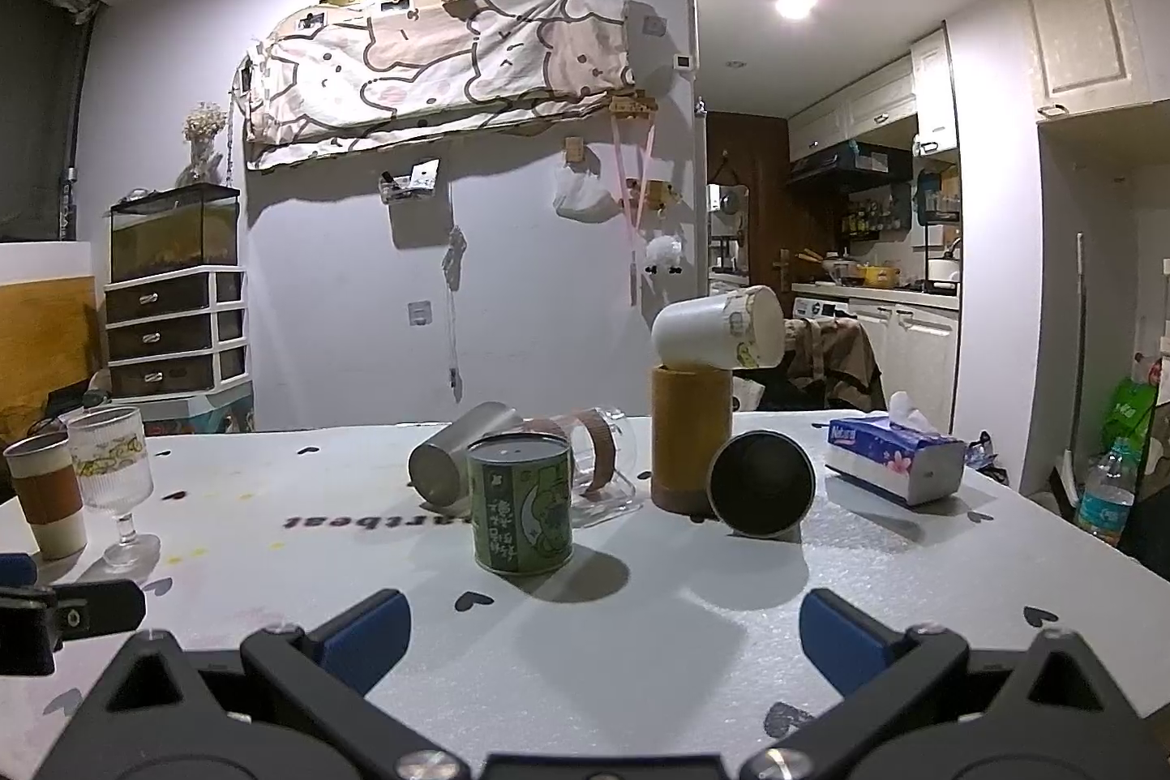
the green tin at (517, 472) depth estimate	37.0 centimetres
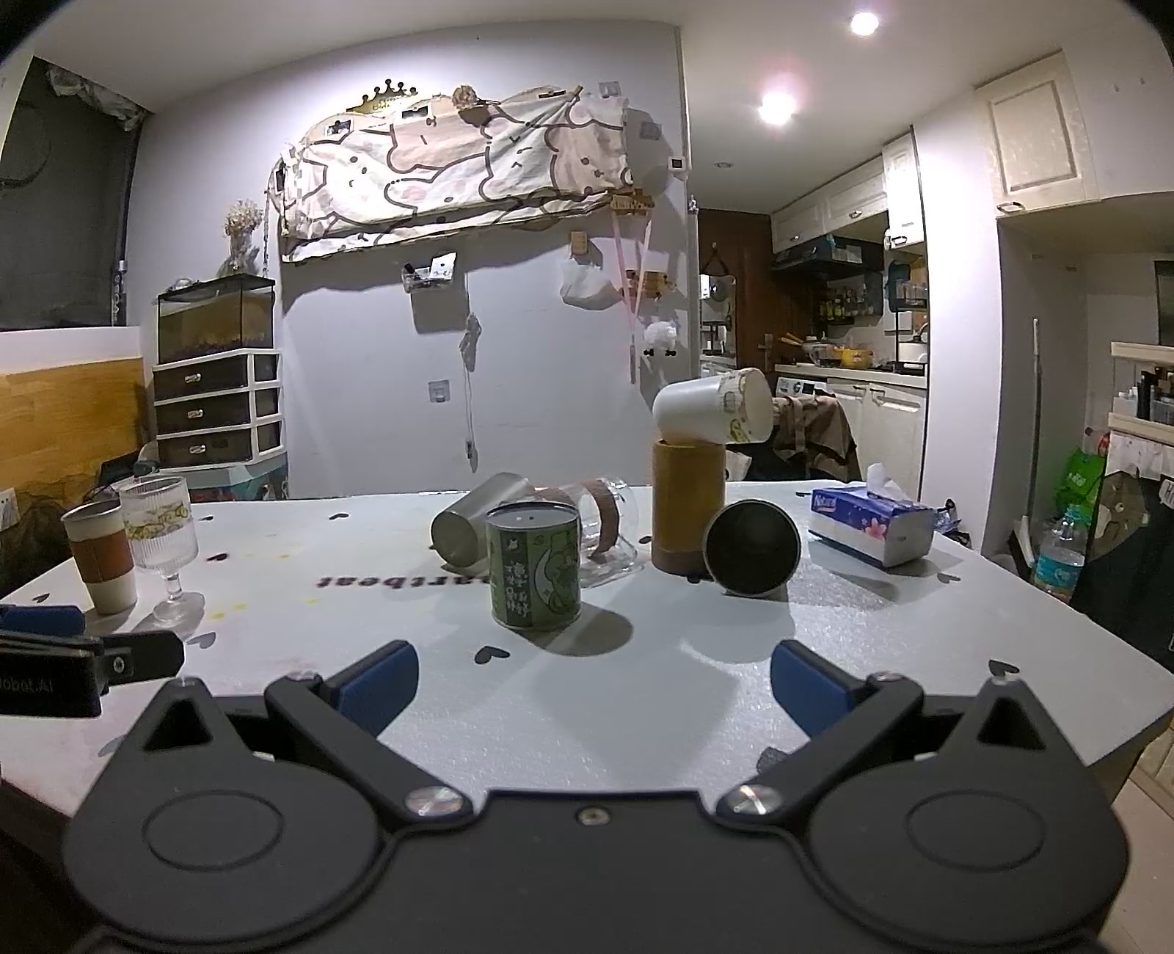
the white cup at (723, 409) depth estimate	42.6 centimetres
